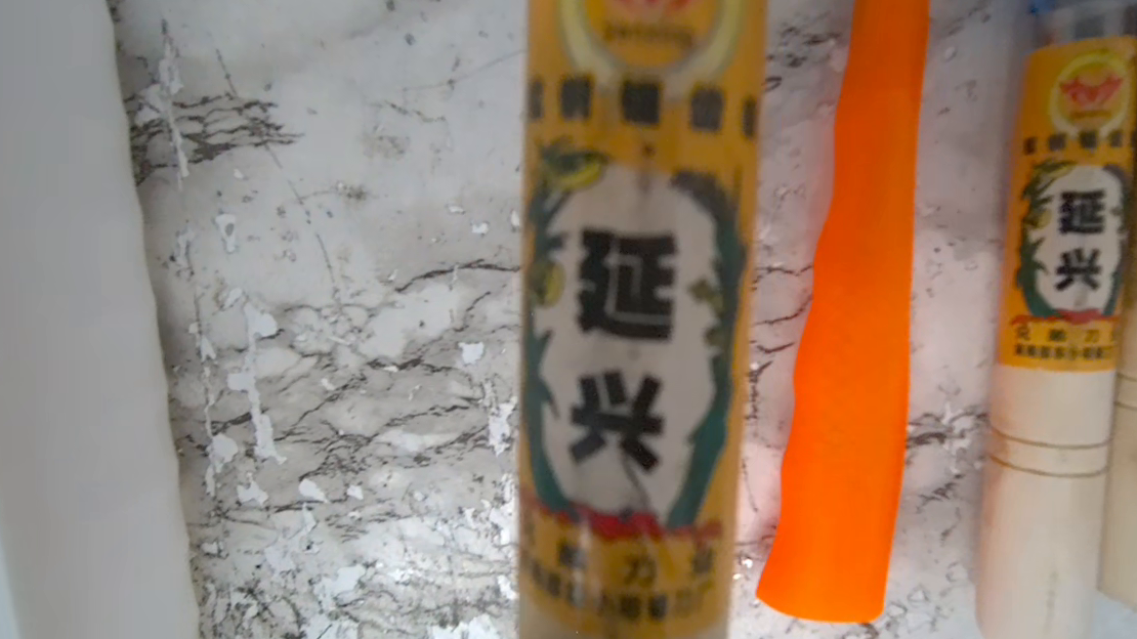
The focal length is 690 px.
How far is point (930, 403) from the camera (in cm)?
17.4
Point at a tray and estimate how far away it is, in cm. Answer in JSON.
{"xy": [36, 376], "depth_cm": 14.4}
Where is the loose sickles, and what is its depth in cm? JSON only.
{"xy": [1067, 333], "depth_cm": 14.5}
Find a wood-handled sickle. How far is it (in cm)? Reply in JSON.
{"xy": [632, 271], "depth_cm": 5.6}
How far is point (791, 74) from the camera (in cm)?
16.3
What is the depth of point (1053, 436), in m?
0.15
